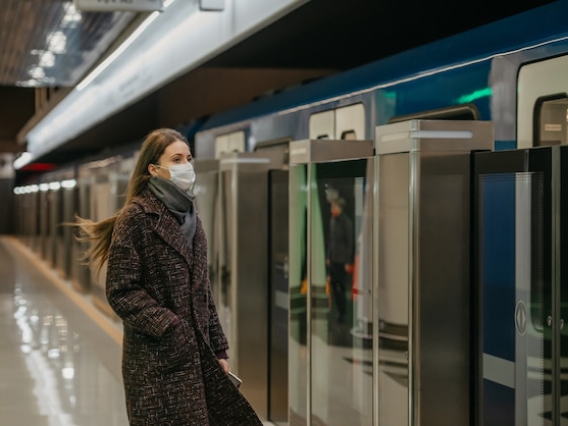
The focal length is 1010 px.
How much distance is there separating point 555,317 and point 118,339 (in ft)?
26.9

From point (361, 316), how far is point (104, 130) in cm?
1959

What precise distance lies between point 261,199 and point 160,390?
333 centimetres

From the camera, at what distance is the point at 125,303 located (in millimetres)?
3713

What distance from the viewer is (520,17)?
16.7ft

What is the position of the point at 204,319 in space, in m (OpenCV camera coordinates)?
(-0.31, 0.41, 3.89)

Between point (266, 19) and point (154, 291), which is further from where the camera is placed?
point (266, 19)

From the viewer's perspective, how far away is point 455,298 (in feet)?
13.5

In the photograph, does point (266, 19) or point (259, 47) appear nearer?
point (266, 19)

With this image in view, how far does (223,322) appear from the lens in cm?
735

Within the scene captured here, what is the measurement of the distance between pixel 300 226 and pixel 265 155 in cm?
148

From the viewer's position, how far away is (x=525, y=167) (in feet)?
12.1

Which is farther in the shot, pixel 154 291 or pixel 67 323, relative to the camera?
pixel 67 323

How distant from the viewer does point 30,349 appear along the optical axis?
10.4 metres

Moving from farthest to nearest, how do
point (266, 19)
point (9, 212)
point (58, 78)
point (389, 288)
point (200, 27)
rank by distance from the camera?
point (9, 212), point (58, 78), point (200, 27), point (266, 19), point (389, 288)

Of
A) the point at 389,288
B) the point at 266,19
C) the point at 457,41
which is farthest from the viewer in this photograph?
the point at 266,19

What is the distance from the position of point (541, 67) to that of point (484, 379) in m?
1.46

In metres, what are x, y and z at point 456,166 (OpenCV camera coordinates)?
(0.69, -0.19, 4.09)

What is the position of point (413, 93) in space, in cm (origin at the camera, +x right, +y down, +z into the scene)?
(76, -70, 595)

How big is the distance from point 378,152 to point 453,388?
105cm

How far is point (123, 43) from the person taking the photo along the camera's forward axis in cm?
1069

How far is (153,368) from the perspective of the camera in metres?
3.77

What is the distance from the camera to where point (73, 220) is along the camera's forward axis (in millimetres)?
20753
